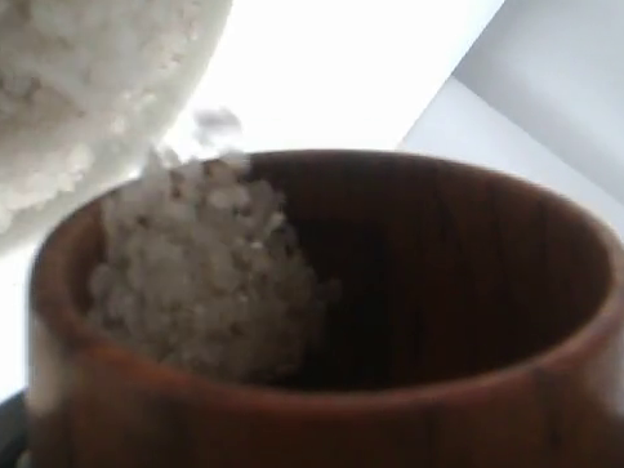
Find out if the surface at column 547, row 76 is farther than 780 mm from the camera
Answer in JSON.
=> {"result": false}
Answer this for the image: the surface at column 445, row 66 closer to the camera than the surface at column 364, row 29? Answer in JSON.
=> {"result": false}
please estimate depth for the surface at column 527, row 39
Measure in millimetres. Answer in JSON.
=> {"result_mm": 450}
The surface at column 382, row 458 or the surface at column 70, row 103, farther from camera? Answer in JSON.
=> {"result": "surface at column 70, row 103"}
what is distance of the surface at column 364, row 52 to the camera
Measure in millimetres. Answer in JSON.
=> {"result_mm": 320}
Find the distance between the surface at column 364, row 52 and the surface at column 547, row 76. Measure in millimetres. Answer in JSON.
=> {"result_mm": 181}
What's the straight distance from the surface at column 445, row 66 over to the surface at column 70, row 103? Measure in millimetres. Answer in JSON.
=> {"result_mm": 327}
